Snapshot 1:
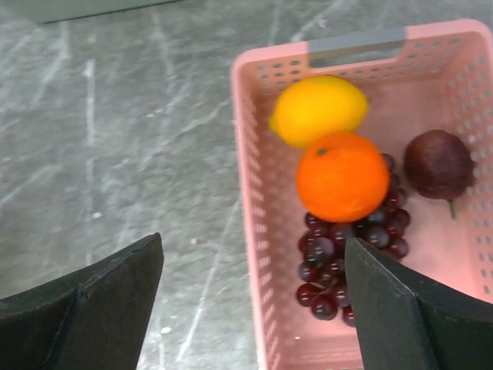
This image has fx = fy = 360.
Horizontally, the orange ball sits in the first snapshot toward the right.
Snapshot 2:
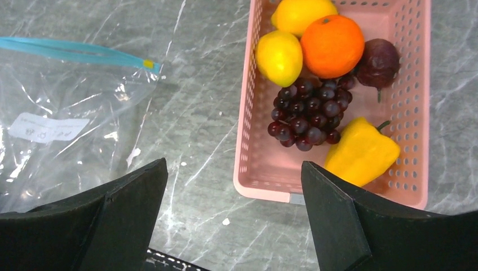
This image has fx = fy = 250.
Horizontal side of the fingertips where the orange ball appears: right
